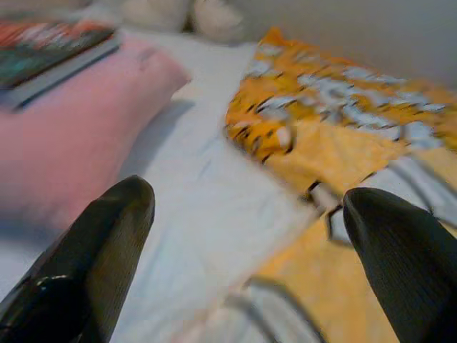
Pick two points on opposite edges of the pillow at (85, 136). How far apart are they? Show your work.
True size ≈ 9.6 cm
Endpoints: (45, 94), (118, 171)
Size in pixels = sqrt((118 - 45)^2 + (171 - 94)^2) = 106 px
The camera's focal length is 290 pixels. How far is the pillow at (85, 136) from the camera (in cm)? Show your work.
Depth = focal length * true size / size in pixels = 290 * 9.6 / 106 = 26.3 cm
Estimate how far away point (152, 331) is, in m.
0.24
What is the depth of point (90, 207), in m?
0.07
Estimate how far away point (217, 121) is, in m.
0.54
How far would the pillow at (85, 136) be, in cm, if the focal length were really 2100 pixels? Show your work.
Depth = focal length * true size / size in pixels = 2100 * 9.6 / 106 = 190.2 cm
